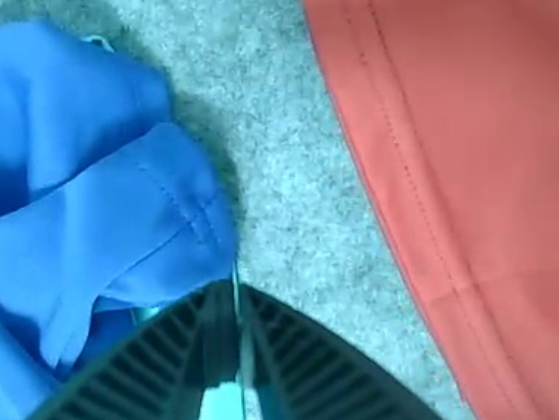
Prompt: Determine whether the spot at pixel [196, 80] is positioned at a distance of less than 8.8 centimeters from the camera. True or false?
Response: false

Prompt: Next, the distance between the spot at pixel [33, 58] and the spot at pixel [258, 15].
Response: 63 millimeters

